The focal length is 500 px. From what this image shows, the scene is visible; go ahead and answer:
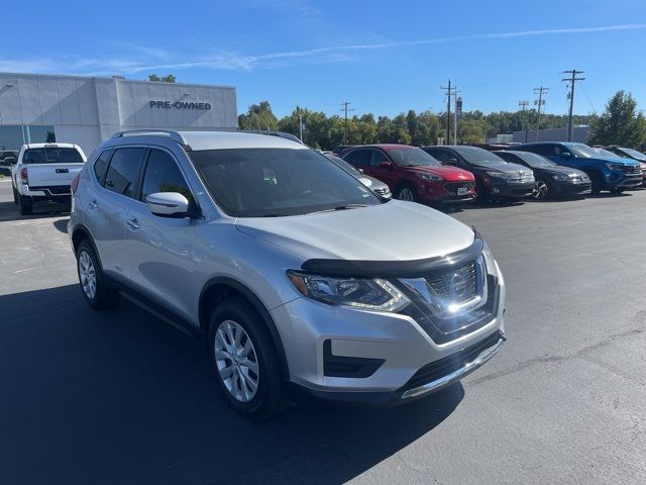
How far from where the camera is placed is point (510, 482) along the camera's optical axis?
2.65 meters

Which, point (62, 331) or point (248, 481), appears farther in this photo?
point (62, 331)

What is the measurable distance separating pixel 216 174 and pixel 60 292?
3628 mm

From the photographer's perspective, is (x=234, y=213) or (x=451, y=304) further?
(x=234, y=213)

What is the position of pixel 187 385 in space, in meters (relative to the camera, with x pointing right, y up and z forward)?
(-1.02, -1.07, 3.78)

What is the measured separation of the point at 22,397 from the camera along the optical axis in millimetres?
3625

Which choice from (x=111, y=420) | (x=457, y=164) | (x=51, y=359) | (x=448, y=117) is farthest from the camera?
(x=448, y=117)

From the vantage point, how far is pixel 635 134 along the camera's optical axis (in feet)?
159

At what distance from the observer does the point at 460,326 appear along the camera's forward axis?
295cm

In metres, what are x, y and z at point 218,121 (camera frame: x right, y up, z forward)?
(-8.56, 9.88, 41.19)

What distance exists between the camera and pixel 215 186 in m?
3.72

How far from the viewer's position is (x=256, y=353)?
303cm

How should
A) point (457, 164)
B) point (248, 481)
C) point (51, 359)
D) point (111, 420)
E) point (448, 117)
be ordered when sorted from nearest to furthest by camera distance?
1. point (248, 481)
2. point (111, 420)
3. point (51, 359)
4. point (457, 164)
5. point (448, 117)

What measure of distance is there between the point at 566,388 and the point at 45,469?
11.2ft

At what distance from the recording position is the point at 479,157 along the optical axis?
50.1ft

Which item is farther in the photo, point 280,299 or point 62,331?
point 62,331

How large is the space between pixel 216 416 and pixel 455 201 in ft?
33.4

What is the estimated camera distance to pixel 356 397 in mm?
2742

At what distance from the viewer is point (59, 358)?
14.1ft

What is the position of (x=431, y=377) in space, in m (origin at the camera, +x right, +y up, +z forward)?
(0.62, -0.77, 2.87)

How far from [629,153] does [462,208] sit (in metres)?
11.9

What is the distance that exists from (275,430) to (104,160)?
3550mm

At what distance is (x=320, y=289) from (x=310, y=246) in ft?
0.96
